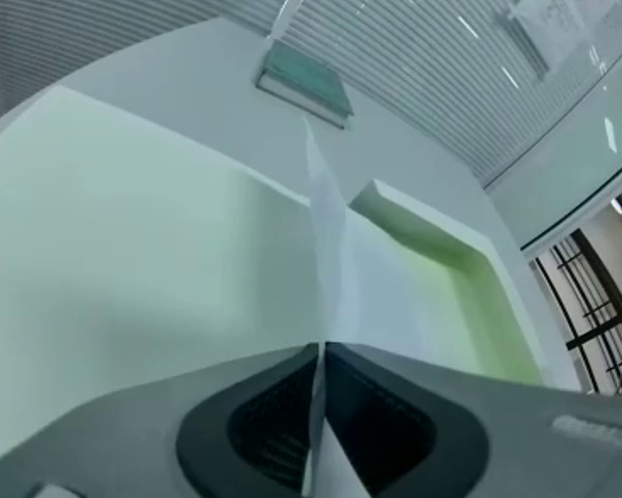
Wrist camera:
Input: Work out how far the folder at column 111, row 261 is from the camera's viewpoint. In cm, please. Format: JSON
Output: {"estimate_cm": 12.7}
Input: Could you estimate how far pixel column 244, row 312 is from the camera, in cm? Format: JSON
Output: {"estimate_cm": 16.0}
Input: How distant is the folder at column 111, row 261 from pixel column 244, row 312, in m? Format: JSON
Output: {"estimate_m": 0.085}
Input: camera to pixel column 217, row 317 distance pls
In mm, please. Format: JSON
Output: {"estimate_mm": 149}
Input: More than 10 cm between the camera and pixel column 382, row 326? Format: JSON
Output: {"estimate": true}
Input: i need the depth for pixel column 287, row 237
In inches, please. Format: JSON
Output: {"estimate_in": 8.3}
